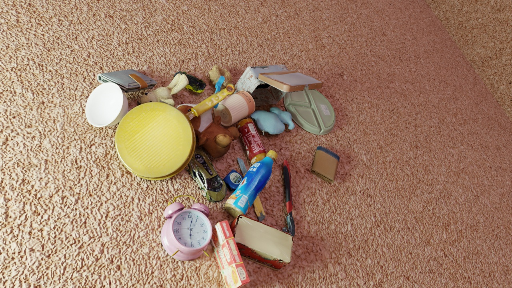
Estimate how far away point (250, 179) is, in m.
0.980
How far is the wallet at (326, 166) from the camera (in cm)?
124.5
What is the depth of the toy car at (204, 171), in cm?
99.4
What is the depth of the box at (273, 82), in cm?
119.8
